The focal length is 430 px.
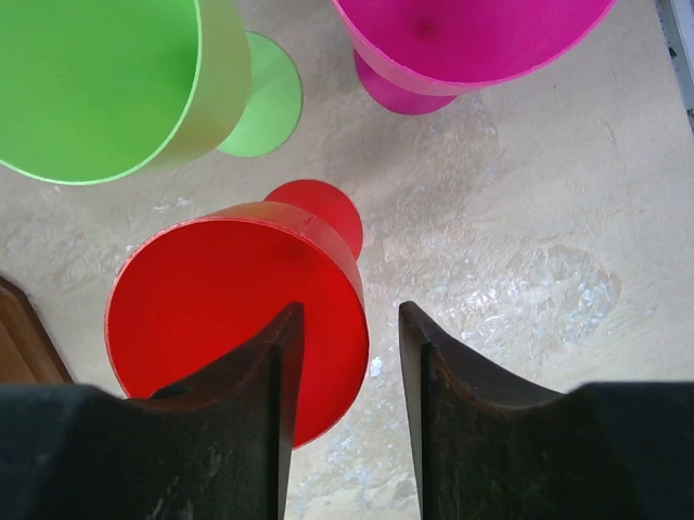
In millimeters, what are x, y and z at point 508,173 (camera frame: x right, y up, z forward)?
(99, 59, 272)

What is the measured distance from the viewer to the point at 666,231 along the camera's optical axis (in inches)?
10.88

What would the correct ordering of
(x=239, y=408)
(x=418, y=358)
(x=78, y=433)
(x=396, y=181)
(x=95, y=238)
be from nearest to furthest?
(x=78, y=433), (x=239, y=408), (x=418, y=358), (x=396, y=181), (x=95, y=238)

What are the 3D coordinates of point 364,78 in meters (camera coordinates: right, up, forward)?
(0.006, 0.114, 0.259)

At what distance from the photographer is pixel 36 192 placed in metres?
0.29

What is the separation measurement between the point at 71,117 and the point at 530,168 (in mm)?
246

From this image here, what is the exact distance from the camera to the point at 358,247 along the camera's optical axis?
0.29 metres

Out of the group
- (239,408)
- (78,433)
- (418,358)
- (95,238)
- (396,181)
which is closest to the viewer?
(78,433)

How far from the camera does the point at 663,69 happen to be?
0.25 metres

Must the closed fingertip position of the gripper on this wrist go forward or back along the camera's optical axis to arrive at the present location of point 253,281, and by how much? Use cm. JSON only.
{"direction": "forward", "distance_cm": 4.0}

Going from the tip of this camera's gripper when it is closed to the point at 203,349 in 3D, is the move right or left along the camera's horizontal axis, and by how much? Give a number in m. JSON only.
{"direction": "left", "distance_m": 0.058}

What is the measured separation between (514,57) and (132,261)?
0.13 m

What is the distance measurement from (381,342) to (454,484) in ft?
0.79

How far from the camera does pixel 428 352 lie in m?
0.10

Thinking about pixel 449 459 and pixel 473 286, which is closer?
pixel 449 459

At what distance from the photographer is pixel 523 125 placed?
264mm

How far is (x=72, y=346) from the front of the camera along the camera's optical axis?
1.066ft

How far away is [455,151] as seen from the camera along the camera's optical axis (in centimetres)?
27.1

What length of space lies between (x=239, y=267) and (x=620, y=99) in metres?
0.25

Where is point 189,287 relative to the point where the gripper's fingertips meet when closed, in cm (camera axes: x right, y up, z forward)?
(-6.3, 0.7, 1.6)

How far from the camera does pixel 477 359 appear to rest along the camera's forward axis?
9.4 centimetres

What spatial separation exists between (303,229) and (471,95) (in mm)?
177

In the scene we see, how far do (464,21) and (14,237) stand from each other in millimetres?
329

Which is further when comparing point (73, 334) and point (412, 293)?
point (73, 334)

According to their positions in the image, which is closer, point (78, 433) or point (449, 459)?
point (78, 433)

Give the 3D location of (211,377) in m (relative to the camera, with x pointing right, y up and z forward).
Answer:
(-0.028, -0.022, 0.084)

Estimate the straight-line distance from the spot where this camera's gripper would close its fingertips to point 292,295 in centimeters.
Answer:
5.2
